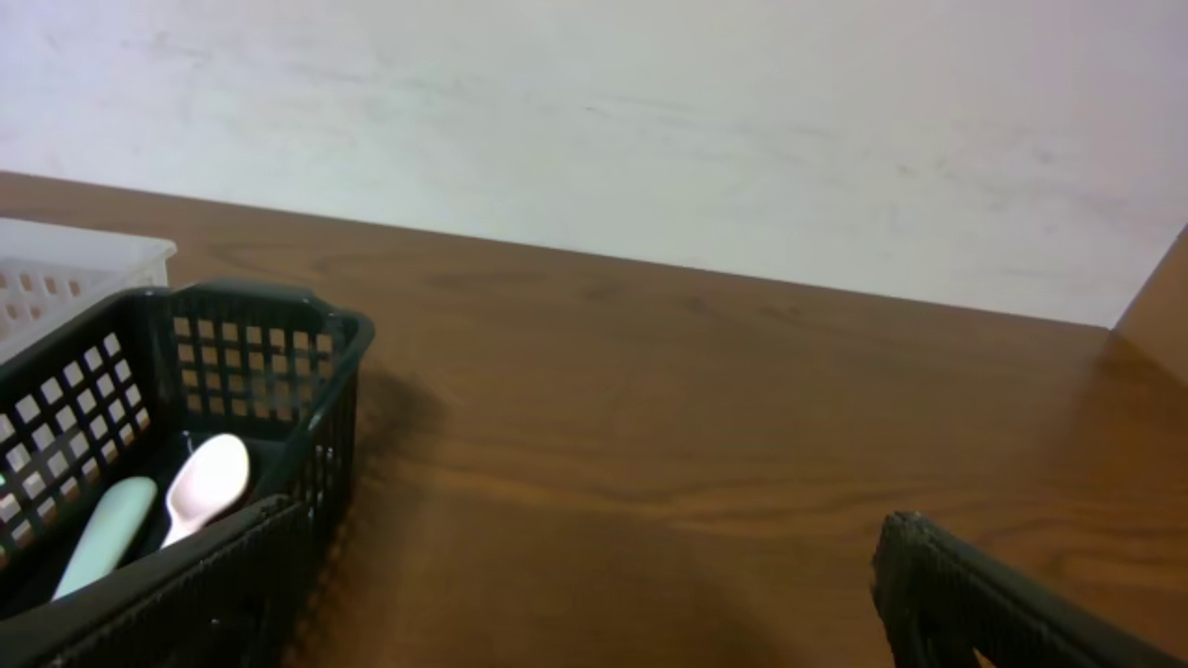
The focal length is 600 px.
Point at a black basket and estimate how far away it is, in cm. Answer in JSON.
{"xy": [195, 362], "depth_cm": 30.9}
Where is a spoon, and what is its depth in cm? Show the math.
Position in the image: (208, 485)
Edges: (171, 521), (244, 447)
Apparent size = √((244 − 171)² + (521 − 447)²) = 104 px
Actual size ≈ 4.7 cm
Distance = focal length × actual size / apparent size = 600 × 4.7 / 104 = 27.1 cm
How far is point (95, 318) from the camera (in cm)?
27.0
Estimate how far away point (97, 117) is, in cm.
55.9
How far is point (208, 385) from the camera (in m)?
0.317
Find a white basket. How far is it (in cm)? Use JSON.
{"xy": [67, 266], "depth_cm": 32.1}
